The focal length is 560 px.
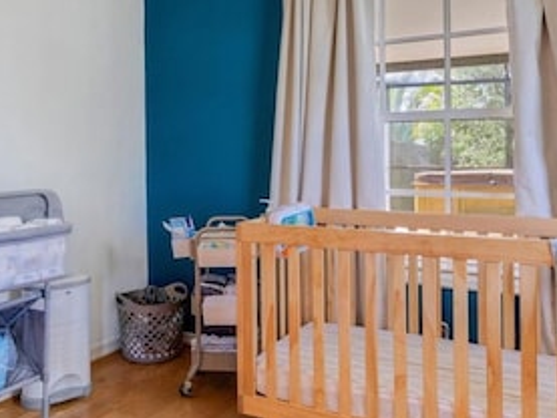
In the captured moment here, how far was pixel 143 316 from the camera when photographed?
2.84 m

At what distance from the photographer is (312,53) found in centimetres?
264

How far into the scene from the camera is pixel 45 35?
251 cm

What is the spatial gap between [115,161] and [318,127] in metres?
1.16

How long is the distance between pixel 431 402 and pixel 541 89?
51.3 inches

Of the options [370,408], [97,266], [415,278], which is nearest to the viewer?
[370,408]

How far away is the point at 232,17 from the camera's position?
2.93 meters

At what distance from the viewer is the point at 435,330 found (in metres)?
1.89

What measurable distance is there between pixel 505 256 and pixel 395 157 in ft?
3.54

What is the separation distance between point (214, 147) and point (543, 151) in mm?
1568

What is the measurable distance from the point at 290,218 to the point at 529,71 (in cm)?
111

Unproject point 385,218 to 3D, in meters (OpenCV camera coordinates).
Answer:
(0.44, 0.03, 2.50)

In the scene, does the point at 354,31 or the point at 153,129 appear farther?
the point at 153,129

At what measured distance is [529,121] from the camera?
232 centimetres

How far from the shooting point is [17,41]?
93.2 inches

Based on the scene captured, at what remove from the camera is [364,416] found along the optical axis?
2.03m

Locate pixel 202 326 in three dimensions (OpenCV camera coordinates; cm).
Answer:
(-37, 54, 266)

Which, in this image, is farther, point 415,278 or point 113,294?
point 113,294

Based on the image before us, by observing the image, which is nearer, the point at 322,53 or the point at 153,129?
the point at 322,53

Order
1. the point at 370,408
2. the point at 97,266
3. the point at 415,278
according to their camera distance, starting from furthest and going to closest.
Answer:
the point at 97,266 > the point at 415,278 > the point at 370,408

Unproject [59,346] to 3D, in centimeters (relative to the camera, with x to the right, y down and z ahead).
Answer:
(-95, 58, 236)

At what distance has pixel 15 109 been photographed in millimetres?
2386

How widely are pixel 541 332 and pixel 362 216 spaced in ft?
2.64
